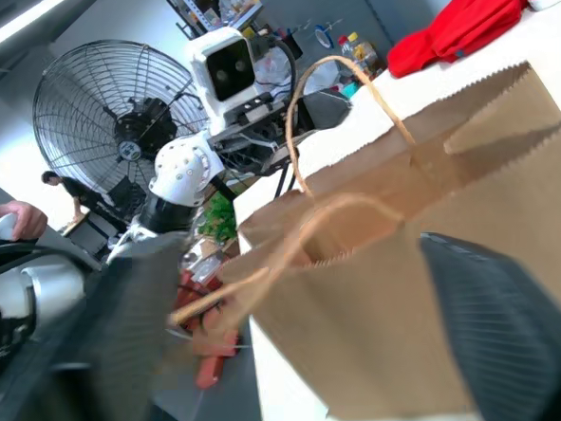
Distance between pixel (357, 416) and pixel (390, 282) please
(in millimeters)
129 mm
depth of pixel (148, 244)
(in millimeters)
90 mm
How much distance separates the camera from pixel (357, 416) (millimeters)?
252 mm
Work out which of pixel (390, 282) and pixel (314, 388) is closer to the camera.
Pixel (390, 282)
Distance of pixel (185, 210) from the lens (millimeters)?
368 mm
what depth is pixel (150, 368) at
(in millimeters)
74 mm
